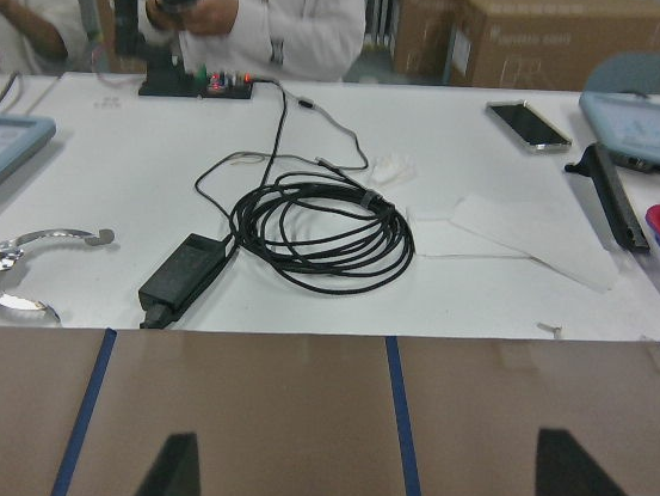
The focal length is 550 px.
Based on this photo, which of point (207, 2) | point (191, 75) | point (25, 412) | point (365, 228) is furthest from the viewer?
point (207, 2)

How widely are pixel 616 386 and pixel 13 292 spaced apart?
1.950ft

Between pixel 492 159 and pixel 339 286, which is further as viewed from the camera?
pixel 492 159

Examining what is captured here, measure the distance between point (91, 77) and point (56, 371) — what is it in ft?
2.46

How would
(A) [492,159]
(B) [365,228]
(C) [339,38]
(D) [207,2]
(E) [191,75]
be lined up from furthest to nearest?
1. (C) [339,38]
2. (D) [207,2]
3. (E) [191,75]
4. (A) [492,159]
5. (B) [365,228]

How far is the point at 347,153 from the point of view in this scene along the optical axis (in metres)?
0.85

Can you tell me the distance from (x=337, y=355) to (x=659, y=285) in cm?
43.2

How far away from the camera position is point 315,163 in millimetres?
825

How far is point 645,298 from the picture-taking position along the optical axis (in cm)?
63.6

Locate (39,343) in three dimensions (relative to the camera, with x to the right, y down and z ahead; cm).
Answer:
(-23.8, 7.9, 45.3)

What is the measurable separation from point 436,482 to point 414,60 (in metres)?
2.61

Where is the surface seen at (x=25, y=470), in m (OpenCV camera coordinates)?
(-0.206, 0.150, 0.374)

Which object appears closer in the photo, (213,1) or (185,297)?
(185,297)

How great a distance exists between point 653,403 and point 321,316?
0.31 meters

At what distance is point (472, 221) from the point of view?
73.1cm

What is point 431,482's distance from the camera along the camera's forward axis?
1.246ft

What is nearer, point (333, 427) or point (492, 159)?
point (333, 427)

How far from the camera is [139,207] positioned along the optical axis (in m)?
0.72

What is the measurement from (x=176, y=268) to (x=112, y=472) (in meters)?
0.26

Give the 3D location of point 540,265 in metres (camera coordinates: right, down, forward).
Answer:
(0.255, 0.022, 0.671)

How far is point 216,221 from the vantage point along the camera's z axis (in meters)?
0.71

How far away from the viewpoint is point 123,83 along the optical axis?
1001 millimetres

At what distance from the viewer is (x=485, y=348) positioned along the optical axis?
469 mm
